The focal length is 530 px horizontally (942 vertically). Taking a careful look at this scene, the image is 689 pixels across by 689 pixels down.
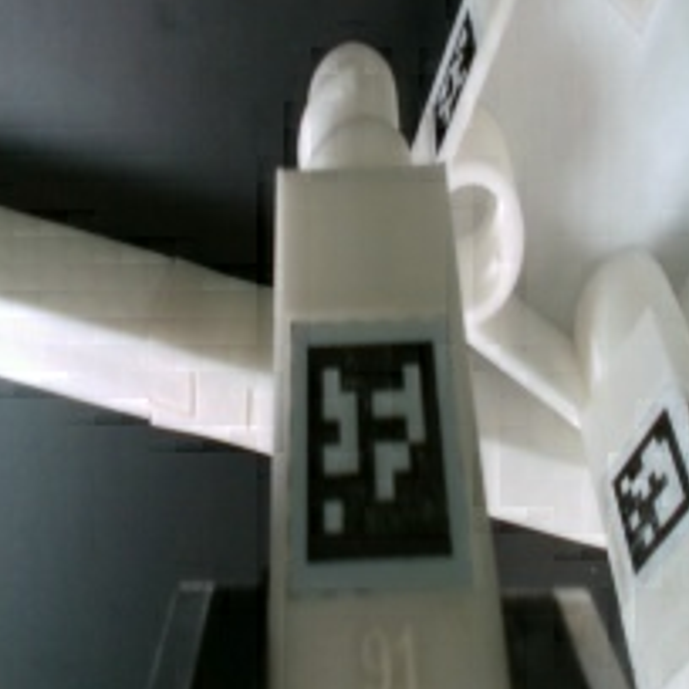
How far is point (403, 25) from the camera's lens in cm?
16.8

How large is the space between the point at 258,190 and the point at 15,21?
0.085m

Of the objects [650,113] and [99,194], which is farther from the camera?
[99,194]

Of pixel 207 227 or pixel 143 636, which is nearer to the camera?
pixel 207 227

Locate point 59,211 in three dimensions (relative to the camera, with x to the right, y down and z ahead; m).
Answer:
(-0.106, -0.028, 0.199)

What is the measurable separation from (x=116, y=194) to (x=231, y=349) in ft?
0.183

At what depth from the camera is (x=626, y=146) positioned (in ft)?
0.568

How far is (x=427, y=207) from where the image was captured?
83 mm

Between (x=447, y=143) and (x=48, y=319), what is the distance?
0.131 m

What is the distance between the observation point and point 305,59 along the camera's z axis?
174mm

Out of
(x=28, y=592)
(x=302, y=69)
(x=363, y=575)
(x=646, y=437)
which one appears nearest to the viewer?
(x=363, y=575)

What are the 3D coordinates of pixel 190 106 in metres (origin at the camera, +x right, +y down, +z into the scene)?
(-0.053, -0.046, 0.182)

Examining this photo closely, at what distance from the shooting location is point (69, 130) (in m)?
0.188

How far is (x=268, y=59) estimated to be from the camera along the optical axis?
17.5 centimetres

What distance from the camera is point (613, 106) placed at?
0.169 metres

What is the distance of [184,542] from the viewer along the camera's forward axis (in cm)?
25.5

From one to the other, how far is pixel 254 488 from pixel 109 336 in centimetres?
8.3

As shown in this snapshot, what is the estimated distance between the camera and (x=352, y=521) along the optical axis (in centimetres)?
6.8

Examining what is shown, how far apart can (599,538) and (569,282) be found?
54 mm

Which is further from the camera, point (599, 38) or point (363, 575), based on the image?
point (599, 38)

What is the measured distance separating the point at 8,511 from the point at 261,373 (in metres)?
0.158

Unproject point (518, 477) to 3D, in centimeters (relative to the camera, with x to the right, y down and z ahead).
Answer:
(6.2, 2.7, 19.0)

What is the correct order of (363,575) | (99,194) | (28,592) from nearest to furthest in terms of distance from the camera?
(363,575) → (99,194) → (28,592)
